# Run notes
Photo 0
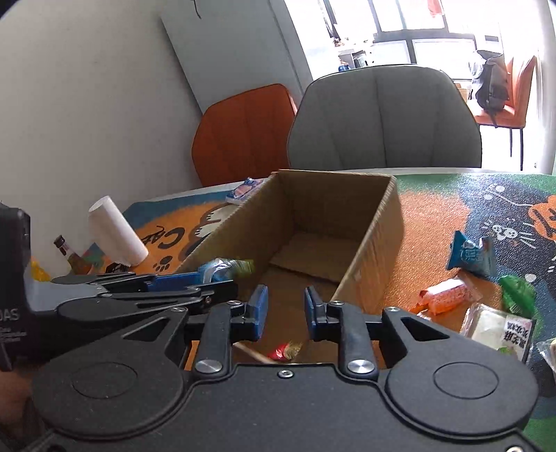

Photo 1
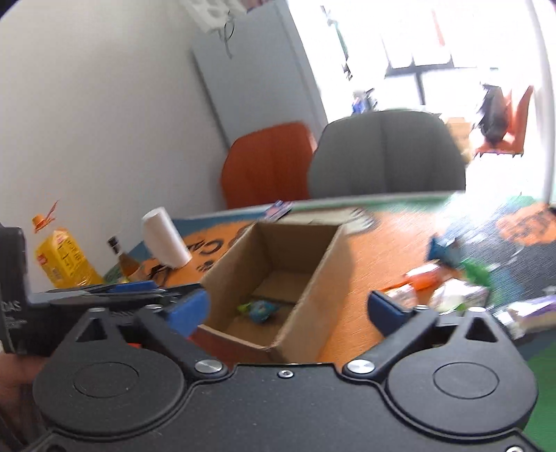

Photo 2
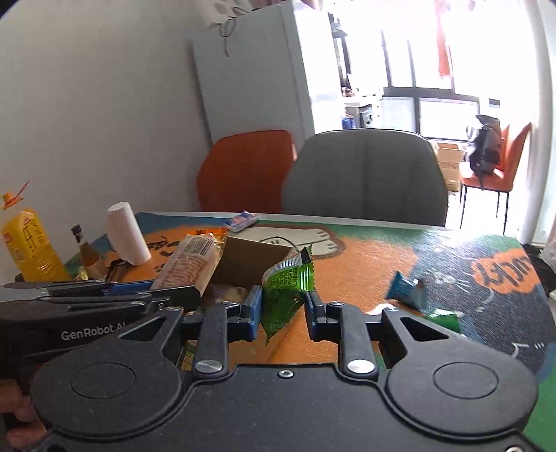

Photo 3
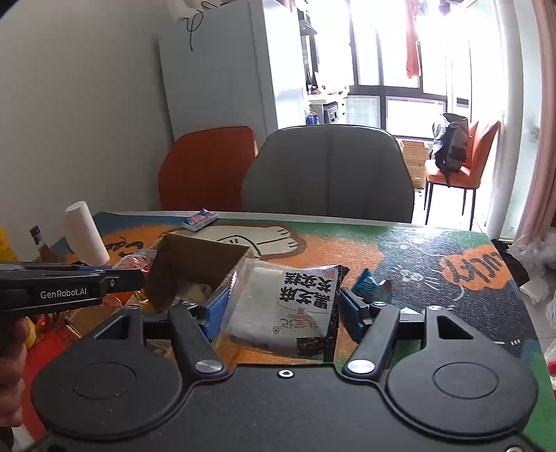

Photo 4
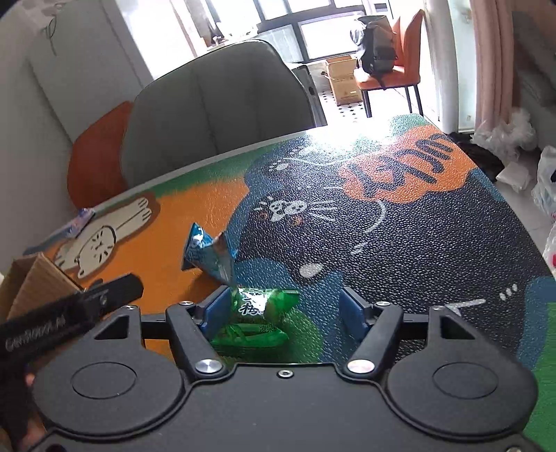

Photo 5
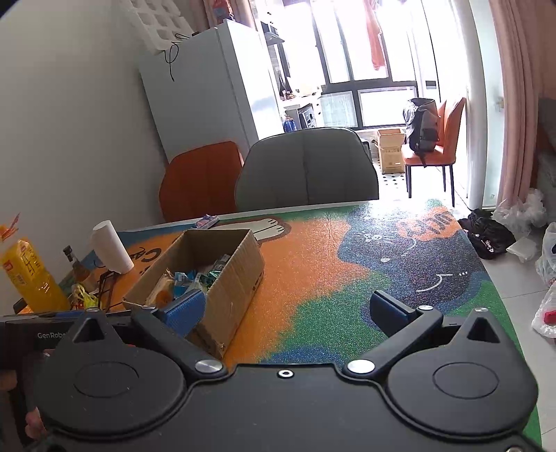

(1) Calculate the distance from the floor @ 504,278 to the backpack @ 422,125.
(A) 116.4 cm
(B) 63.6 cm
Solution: A
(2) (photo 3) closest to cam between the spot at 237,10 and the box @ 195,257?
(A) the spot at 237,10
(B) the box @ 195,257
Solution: B
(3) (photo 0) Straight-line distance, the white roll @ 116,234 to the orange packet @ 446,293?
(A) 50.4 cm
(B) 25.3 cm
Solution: A
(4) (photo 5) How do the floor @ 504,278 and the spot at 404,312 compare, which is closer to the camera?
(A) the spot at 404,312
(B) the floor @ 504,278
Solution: A
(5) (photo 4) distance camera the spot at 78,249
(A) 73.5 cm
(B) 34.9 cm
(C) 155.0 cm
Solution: B
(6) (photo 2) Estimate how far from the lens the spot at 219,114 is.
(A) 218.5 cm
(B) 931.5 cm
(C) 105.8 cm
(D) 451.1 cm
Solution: C
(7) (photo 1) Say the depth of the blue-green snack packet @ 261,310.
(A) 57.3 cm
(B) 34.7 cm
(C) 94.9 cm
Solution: B
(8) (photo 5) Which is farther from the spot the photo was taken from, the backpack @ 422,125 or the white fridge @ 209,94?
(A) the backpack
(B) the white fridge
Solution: A
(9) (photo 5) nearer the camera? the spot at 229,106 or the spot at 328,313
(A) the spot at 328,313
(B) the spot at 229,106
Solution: A
